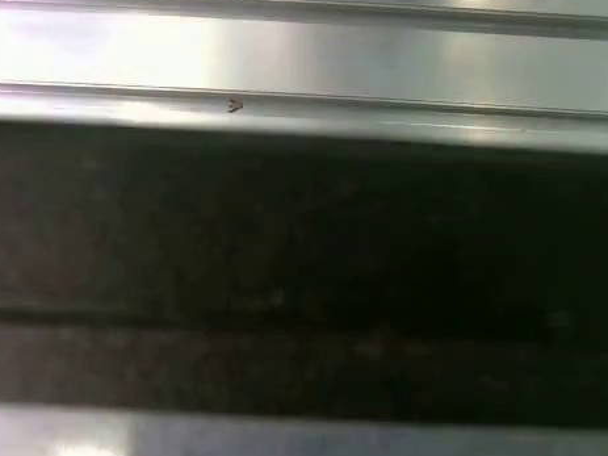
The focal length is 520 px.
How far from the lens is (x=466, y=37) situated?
0.216 meters

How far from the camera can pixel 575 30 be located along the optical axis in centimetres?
21.8

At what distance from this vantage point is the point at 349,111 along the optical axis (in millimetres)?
211

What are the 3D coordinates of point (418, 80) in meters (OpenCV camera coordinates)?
(0.045, -0.058, 0.213)

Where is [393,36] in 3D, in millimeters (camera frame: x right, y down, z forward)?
(36, -76, 215)

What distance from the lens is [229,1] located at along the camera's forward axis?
8.37 inches

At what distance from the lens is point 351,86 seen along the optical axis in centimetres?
21.2

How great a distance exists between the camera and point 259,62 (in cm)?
21.1

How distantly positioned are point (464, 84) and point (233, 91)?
92 millimetres

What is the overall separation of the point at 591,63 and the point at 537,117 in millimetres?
31

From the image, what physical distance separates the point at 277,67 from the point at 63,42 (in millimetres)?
86

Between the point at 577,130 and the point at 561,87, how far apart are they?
0.018 metres

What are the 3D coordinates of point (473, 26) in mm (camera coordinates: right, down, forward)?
(68, -80, 217)

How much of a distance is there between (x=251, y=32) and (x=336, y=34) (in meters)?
0.034

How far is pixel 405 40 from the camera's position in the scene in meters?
0.215

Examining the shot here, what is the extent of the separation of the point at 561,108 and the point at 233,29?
5.30 inches

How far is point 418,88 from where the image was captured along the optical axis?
0.213 meters

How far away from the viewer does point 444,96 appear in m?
0.213
